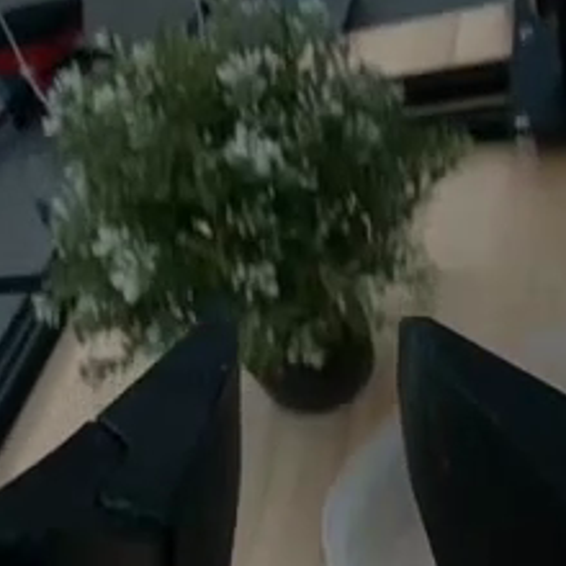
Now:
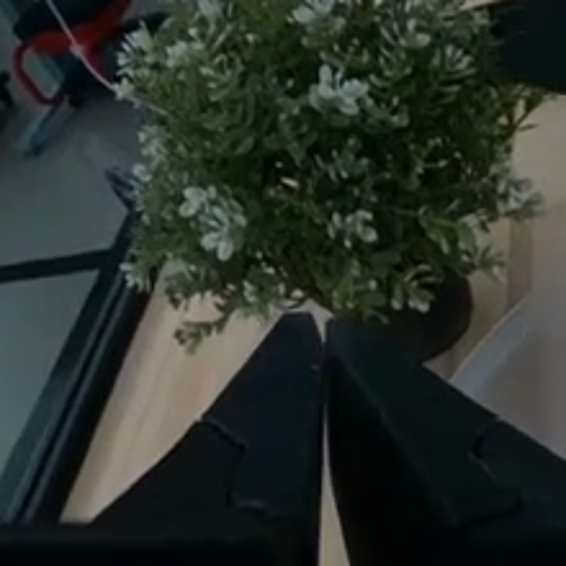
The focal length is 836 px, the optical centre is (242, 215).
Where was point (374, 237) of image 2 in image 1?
[275, 291]
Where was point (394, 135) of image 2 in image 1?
[304, 194]
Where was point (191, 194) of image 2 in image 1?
[105, 234]
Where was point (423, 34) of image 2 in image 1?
[336, 103]
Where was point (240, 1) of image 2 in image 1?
[171, 53]
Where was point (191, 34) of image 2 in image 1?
[119, 82]
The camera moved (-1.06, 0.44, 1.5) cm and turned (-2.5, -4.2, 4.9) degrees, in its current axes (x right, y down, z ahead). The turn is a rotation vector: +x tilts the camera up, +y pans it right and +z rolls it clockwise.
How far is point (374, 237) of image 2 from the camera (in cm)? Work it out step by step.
In image 1: (275, 291)
Lens distortion: small
Without the rotation = (275, 291) rotated by (2.5, 4.2, -4.9) degrees = (341, 249)
Disparity in x = 341 − 374 = -33 px
Pixels from centre = 341 − 242 = 99 px
Depth = (focal length × move right − pixels from centre × move ahead) / disparity = (836 × (-1.06) − 99 × 1.5) / (-33) = (-886.16 − 148.5) / (-33) = -1034.66 / (-33) = 31.4 cm
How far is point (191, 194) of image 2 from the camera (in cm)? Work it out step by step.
In image 1: (105, 234)
Lens distortion: small
Without the rotation = (105, 234) rotated by (2.5, 4.2, -4.9) degrees = (168, 206)
Disparity in x = 168 − 191 = -23 px
Pixels from centre = 168 − 242 = -74 px
Depth = (focal length × move right − pixels from centre × move ahead) / disparity = (836 × (-1.06) − (-74) × 1.5) / (-23) = (-886.16 − (-111)) / (-23) = -775.16 / (-23) = 33.7 cm
